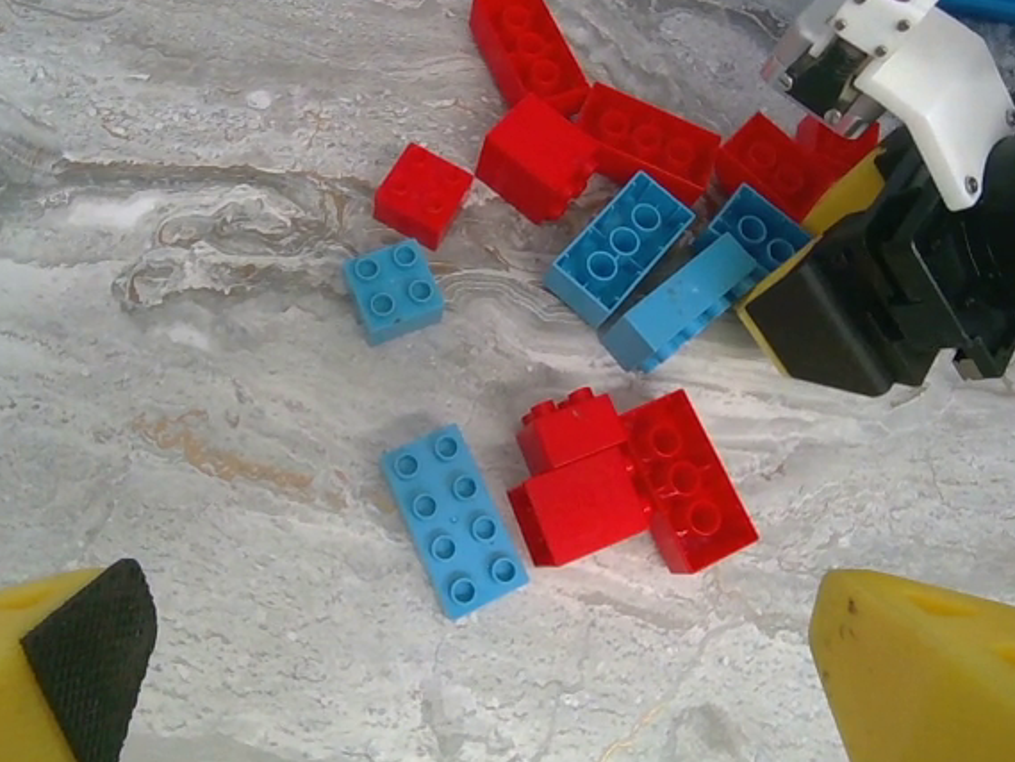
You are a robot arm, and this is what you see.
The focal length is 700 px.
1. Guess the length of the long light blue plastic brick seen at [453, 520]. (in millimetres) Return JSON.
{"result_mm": 62}
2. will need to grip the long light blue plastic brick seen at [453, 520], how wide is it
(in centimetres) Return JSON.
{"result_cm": 3.2}
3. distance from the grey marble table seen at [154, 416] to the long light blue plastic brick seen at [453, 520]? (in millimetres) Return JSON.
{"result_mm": 122}
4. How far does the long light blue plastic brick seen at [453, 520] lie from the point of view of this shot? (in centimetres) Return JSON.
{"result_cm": 25.2}
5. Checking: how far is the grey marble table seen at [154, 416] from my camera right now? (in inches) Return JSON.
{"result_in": 10.5}
